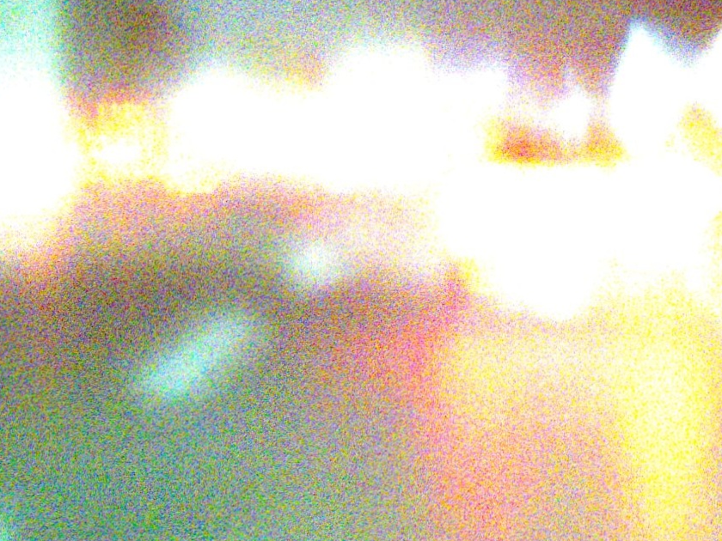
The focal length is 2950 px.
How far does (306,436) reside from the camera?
46.6ft

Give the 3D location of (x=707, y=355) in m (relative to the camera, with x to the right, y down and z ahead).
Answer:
(2.33, 0.57, 19.79)

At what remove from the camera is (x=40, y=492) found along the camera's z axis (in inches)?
483

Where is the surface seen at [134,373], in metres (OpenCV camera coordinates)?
(-1.31, 0.59, 17.18)

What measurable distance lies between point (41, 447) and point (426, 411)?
7.15ft

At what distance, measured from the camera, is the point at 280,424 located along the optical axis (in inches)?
566

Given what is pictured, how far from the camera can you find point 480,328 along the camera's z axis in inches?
783

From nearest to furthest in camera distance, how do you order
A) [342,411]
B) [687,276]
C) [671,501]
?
[671,501], [342,411], [687,276]

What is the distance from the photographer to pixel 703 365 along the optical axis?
65.1 ft

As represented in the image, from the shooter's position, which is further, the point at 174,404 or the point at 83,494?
the point at 174,404

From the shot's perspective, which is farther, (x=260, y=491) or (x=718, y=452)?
(x=718, y=452)

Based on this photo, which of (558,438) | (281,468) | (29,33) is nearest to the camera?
(281,468)

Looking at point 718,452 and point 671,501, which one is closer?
point 671,501

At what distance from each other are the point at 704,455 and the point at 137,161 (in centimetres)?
3898

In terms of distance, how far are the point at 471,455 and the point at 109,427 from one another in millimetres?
2048

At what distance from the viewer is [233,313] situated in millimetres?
22425

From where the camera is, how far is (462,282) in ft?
65.8

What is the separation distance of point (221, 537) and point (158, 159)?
41091 mm

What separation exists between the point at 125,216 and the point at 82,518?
31.8 meters

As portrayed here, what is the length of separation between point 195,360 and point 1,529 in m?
7.18

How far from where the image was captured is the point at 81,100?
1713 inches

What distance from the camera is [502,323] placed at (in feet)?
65.3

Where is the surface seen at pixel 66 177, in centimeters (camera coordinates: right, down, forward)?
(-427, -135, 4317)
